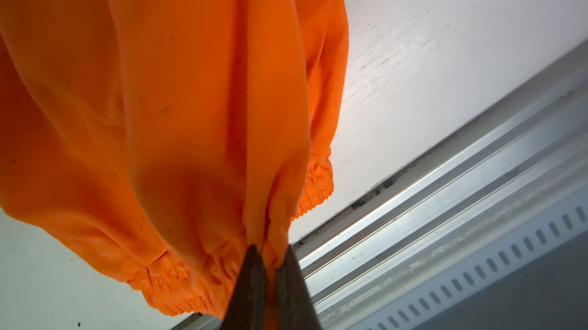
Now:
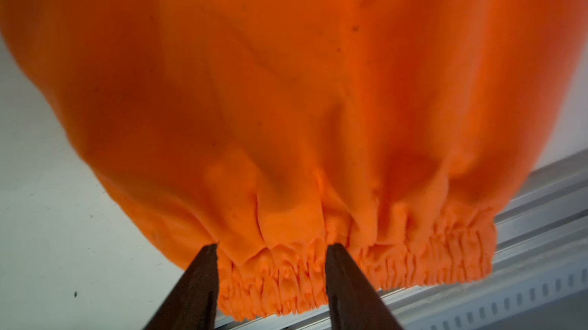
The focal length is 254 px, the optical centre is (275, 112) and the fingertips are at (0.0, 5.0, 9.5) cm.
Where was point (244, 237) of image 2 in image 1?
[150, 242]
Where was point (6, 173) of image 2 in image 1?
[6, 238]
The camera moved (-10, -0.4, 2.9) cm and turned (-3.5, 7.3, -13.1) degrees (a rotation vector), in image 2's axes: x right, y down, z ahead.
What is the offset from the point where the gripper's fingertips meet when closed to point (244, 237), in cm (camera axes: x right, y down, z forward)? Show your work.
Match in image 1: (150, 242)
Lens distortion: small
Corrected for the turn = (150, 242) rotated by (3.5, -7.3, 13.1) degrees = (84, 196)
Parallax in x = 84 - 244 = -160 px
Pixels from centre = 84 - 275 = -191 px
Depth = (focal length * move right - pixels from centre * move ahead) / parallax = (254 * (-10) - (-191) * 2.9) / (-160) = (-2540 - (-553.9)) / (-160) = -1986.1 / (-160) = 12.4 cm
Right of the camera: about -1.5 cm
Down from the camera: about 5.7 cm
Offset = (right, down, depth) - fingertips = (-1.5, 5.7, 12.4) - (0.0, 5.0, 9.5) = (-1.5, 0.7, 2.9) cm
Would the fingertips close on that exact spot? no
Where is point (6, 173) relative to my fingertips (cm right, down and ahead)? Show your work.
Match in image 1: (6, 238)
Lens distortion: small
Corrected for the turn = (6, 238) rotated by (3.5, -7.3, 13.1) degrees = (-91, 162)
Parallax in x = -91 - 6 = -97 px
Pixels from centre = -91 - 275 = -366 px
Depth = (focal length * move right - pixels from centre * move ahead) / parallax = (254 * (-10) - (-366) * 2.9) / (-97) = (-2540 - (-1061.4)) / (-97) = -1478.6 / (-97) = 15.2 cm
Right of the camera: about -16.2 cm
Down from the camera: about 3.5 cm
Offset = (right, down, depth) - fingertips = (-16.2, 3.5, 15.2) - (0.0, 5.0, 9.5) = (-16.2, -1.5, 5.7) cm
Would the fingertips close on that exact spot? no
